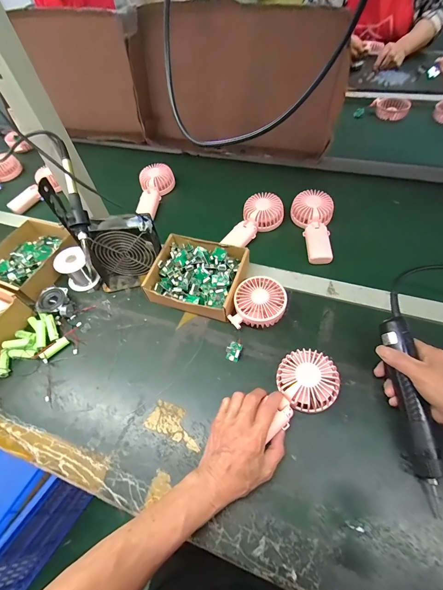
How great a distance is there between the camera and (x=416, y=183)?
2.237ft

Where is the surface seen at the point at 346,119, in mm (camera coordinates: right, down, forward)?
(387, -542, 892)

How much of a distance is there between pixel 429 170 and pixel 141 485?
821mm

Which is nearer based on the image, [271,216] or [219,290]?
[219,290]

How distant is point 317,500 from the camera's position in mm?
370

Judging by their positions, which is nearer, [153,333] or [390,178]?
[153,333]

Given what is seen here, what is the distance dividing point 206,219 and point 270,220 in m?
0.457

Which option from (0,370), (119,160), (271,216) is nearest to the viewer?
(0,370)

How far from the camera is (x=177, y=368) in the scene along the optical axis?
47.7 cm

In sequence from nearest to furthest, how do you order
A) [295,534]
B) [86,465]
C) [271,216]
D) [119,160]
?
1. [295,534]
2. [86,465]
3. [271,216]
4. [119,160]

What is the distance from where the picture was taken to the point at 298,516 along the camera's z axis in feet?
1.184

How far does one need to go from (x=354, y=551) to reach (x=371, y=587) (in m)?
0.031

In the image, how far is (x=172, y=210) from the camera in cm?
102.1

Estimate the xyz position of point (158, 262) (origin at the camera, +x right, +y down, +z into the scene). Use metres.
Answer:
(-0.118, -0.061, 0.543)

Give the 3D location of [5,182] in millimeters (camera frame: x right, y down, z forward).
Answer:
(-627, -328, 836)

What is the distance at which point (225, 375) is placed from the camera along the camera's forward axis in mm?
466

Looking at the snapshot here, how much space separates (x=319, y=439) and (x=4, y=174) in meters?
1.033

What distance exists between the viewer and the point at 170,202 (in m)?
1.006

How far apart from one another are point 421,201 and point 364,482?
67.3cm

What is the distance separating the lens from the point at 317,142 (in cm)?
70.9

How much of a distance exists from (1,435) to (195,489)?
318 mm

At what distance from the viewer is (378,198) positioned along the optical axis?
0.790 meters

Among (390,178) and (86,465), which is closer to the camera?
(86,465)
